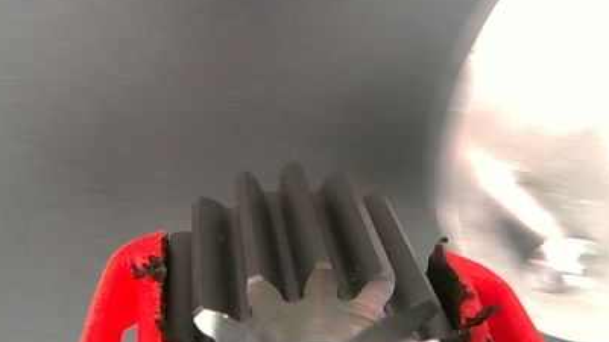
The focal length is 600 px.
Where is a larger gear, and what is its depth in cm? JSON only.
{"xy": [307, 319], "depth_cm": 7.6}
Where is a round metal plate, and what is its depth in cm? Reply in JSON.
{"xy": [603, 15], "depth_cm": 13.1}
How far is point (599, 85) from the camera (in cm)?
13.8
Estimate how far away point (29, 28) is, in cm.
12.4
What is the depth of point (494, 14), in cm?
13.1
